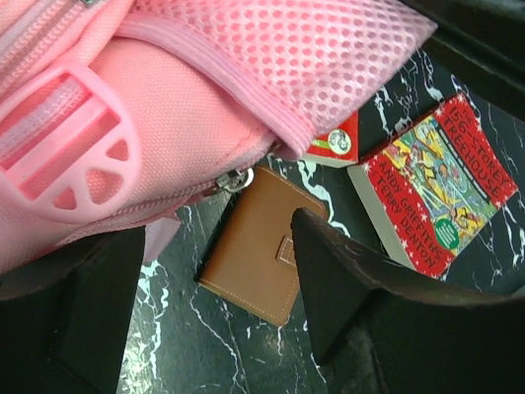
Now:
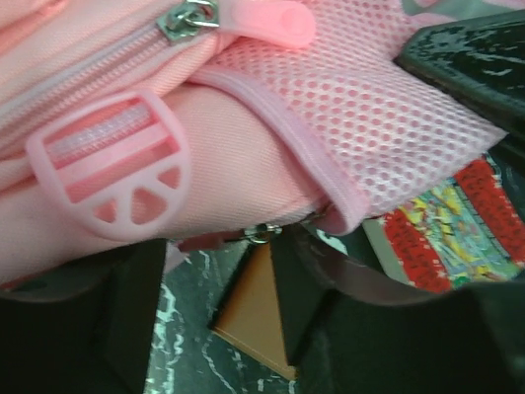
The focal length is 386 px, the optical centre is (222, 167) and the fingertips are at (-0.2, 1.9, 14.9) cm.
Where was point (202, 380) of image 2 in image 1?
[191, 331]
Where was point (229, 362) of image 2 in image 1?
[217, 313]
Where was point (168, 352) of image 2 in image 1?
[154, 306]
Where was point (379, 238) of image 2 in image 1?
[363, 184]
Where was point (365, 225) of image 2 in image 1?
[349, 172]
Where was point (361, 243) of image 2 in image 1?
[345, 189]
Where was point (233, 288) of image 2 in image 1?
[217, 240]
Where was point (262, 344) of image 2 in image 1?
[250, 293]
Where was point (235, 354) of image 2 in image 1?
[223, 304]
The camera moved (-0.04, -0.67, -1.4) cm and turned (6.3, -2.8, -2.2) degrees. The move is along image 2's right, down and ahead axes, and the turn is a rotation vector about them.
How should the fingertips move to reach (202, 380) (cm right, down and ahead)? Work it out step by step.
Same point in image 1: (191, 331)
Lens distortion: small
With the camera's turn undone = (191, 331) rotated by (-6.3, 2.8, 2.2) degrees = (201, 382)
Disparity in y = 382 - 380 = 2 px, too small to triangulate
Estimated depth: about 27.8 cm
Right of the camera: about -1.4 cm
Down from the camera: about 15.5 cm
From the fingertips = (right, down, depth) - fingertips = (-1.4, 15.5, 27.8) - (-0.2, 1.9, 14.9) = (-1.2, 13.6, 12.9) cm
Would the fingertips close on that exact spot? no
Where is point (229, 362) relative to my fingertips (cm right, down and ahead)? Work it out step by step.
Same point in image 1: (217, 313)
Lens distortion: small
With the camera's turn undone = (217, 313) rotated by (-6.3, 2.8, 2.2) degrees = (229, 364)
Disparity in y = 364 - 362 = 2 px, too small to triangulate
Estimated depth: about 29.0 cm
Right of the camera: about 0.5 cm
Down from the camera: about 14.8 cm
From the fingertips = (right, down, depth) - fingertips = (0.5, 14.8, 29.0) - (-0.2, 1.9, 14.9) = (0.7, 12.9, 14.1) cm
Would the fingertips close on that exact spot? no
